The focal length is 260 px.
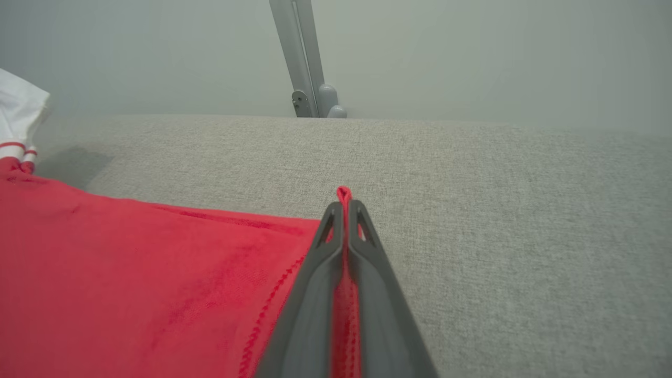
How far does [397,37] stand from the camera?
0.449 m

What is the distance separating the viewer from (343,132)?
0.242m

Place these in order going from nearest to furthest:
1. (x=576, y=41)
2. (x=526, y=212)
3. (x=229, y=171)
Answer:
(x=526, y=212)
(x=229, y=171)
(x=576, y=41)

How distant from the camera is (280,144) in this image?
0.236 m

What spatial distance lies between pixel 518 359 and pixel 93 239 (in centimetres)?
25.5

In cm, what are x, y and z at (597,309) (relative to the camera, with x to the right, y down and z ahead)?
(12.5, 5.9, 11.6)

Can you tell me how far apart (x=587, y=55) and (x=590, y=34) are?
3.3 centimetres

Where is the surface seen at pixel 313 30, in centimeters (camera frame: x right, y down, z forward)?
(-3.9, -28.8, 47.6)

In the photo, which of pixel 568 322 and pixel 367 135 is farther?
pixel 367 135

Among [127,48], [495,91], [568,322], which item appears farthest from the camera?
[127,48]

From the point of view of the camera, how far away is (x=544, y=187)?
0.554 ft

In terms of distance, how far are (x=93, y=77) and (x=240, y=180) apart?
79.5 cm

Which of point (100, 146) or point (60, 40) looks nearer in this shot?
point (100, 146)

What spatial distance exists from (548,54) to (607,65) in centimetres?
9.6

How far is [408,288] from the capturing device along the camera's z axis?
132 mm

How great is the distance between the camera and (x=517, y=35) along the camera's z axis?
1.313 feet

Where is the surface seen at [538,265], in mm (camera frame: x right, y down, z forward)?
(108, 42, 133)

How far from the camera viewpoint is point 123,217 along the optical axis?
17.9 cm

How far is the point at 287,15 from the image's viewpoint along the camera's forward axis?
1.505 feet

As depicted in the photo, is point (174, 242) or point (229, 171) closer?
point (174, 242)

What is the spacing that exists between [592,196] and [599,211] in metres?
0.013

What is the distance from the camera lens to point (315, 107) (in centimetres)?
59.1

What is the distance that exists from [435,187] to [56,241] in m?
0.267
